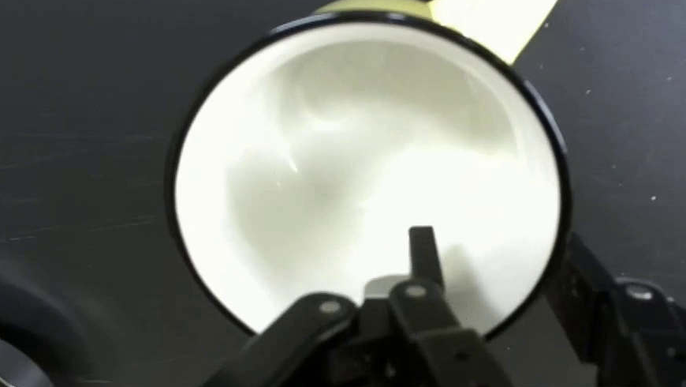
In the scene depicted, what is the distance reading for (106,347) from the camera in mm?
275

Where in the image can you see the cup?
(359, 97)

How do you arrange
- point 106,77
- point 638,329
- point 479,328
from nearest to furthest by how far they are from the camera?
point 638,329
point 479,328
point 106,77

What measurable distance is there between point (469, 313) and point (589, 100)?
101 millimetres

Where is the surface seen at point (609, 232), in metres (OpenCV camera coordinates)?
(0.108, 0.016, 0.225)

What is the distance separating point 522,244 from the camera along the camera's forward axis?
0.491ft

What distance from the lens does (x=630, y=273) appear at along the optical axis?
232mm

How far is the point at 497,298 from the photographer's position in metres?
0.150

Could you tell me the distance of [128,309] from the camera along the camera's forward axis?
264 mm

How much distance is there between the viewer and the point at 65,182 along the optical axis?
0.788 feet

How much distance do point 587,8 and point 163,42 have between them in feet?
0.485

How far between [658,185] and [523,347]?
92 mm

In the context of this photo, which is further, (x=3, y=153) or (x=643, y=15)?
(x=3, y=153)

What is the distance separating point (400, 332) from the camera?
0.362ft

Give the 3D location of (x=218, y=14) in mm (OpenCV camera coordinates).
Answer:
(-43, -62, 206)

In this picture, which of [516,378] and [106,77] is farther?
[516,378]

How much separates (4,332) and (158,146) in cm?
12.4

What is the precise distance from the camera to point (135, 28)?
212mm
